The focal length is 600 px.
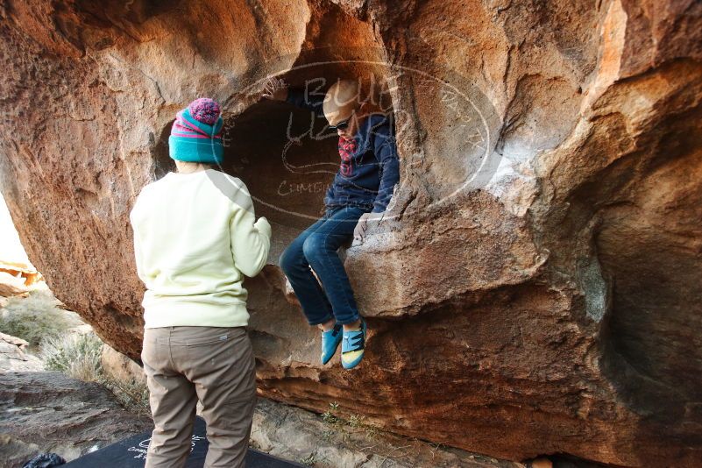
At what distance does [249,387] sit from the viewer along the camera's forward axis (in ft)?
6.92

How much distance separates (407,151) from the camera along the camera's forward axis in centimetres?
216

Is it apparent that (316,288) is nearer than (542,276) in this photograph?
No

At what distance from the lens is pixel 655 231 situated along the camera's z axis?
6.64ft

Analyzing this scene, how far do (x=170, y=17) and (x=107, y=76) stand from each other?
1.40ft

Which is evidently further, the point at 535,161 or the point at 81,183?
the point at 81,183

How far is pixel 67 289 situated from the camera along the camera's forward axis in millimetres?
3436

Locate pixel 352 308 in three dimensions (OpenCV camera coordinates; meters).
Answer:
(0.01, 0.28, 2.27)

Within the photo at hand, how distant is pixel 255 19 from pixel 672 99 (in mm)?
1633

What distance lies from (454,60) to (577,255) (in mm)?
794

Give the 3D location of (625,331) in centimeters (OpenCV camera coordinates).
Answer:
(107, 38, 233)

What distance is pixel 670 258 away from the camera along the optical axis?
2078 mm

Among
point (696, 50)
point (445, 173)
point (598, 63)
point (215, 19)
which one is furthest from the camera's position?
point (215, 19)

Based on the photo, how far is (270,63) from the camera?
8.33 feet

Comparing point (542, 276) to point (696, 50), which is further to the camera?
point (542, 276)

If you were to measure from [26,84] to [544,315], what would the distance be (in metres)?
2.65

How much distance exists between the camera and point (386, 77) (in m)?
2.19

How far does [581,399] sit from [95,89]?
2.57 meters

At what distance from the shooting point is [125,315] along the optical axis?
3414 millimetres

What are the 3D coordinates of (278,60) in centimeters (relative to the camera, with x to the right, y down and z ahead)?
(-31, -73, 251)

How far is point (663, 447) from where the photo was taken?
2441 mm

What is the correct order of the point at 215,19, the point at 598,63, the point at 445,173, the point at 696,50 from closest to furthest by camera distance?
the point at 696,50 → the point at 598,63 → the point at 445,173 → the point at 215,19

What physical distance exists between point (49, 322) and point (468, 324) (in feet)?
20.4
